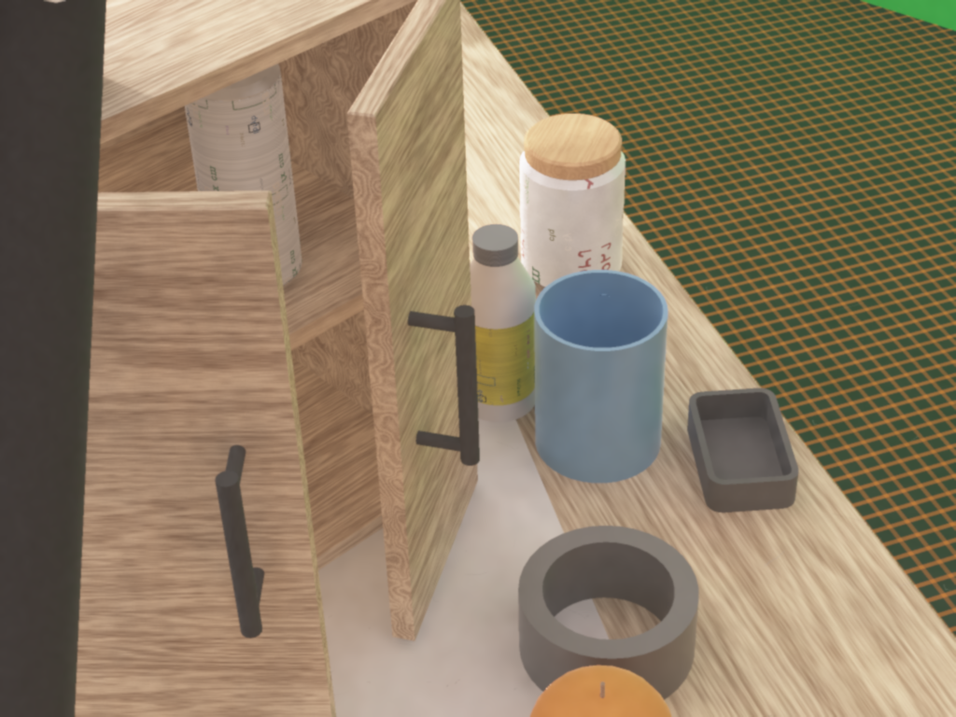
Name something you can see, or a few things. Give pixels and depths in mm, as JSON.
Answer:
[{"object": "tray", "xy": [741, 450], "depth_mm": 1135}, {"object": "jar", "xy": [571, 197], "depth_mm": 1219}]

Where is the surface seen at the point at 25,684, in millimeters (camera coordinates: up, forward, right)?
(-130, 680, -181)

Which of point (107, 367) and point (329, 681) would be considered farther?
point (329, 681)

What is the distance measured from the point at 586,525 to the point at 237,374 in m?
0.37

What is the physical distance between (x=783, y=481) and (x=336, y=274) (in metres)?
0.32

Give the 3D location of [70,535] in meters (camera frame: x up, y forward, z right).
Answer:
(-0.068, 0.657, -0.157)

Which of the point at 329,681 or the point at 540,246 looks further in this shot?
the point at 540,246

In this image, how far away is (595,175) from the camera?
121.4 centimetres

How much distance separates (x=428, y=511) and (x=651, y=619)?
0.501ft

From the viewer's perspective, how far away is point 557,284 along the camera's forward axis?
110.4 cm

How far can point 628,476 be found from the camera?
112.0 centimetres

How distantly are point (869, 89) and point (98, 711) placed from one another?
8.490 feet

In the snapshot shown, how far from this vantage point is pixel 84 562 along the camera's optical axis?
0.87 metres

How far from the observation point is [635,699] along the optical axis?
88.5 centimetres

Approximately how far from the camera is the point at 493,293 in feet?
3.62

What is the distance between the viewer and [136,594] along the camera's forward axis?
88.1 centimetres

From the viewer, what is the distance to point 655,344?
1064mm

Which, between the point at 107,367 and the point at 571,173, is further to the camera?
the point at 571,173
